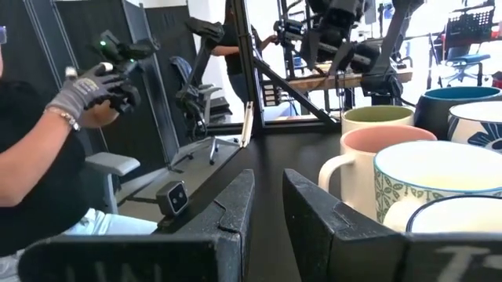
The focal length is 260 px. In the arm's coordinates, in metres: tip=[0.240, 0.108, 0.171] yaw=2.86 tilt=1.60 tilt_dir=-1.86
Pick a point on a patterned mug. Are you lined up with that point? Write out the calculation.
Patterned mug: at (474, 118)
Spot straight below the gripper: below the picture
Error right in the picture ≈ 0.197 m
Error up in the picture ≈ 0.133 m
Picture right, in the arm's axes = (cos(yaw), sin(yaw)) = (cos(2.86), sin(2.86)) = (-0.961, 0.278)
Picture up, in the arm's axes = (-sin(yaw), cos(yaw)) = (-0.278, -0.961)
Move = error right × picture right + error up × picture up = 0.197 × (-0.961, 0.278) + 0.133 × (-0.278, -0.961) = (-0.226, -0.073) m
Target = tip + move = (0.240, 0.108) + (-0.226, -0.073) = (0.014, 0.035) m
Distance to move = √((-0.226)² + (-0.073)²) = 0.237 m
Lined up (within 0.02 m)? 0.237 ≥ 0.02, so no
